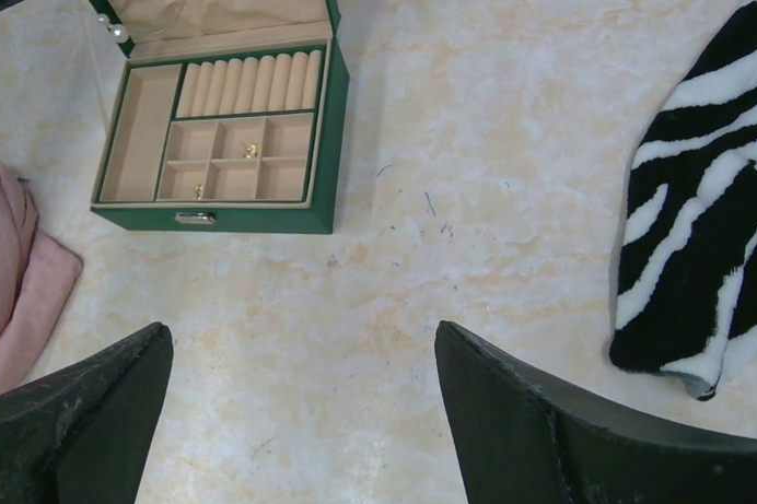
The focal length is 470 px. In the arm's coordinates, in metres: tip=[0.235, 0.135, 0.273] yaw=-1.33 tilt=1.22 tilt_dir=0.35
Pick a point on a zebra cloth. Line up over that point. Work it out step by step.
Zebra cloth: at (696, 312)
Spot straight below the gripper: (399, 390)
Error right in the picture ≈ 0.201 m
Error up in the picture ≈ 0.041 m
Picture right, in the arm's axes = (cos(yaw), sin(yaw)) = (cos(-1.33), sin(-1.33)) = (0.238, -0.971)
Picture up, in the arm's axes = (-sin(yaw), cos(yaw)) = (0.971, 0.238)
Move = error right * picture right + error up * picture up = 0.201 * (0.238, -0.971) + 0.041 * (0.971, 0.238) = (0.088, -0.185) m
Goal = tip + move = (0.235, 0.135) + (0.088, -0.185) = (0.323, -0.050) m
Distance to move = sqrt(0.088^2 + (-0.185)^2) = 0.205 m
Lined up before the move (within 0.02 m)? 0.205 >= 0.02, so no
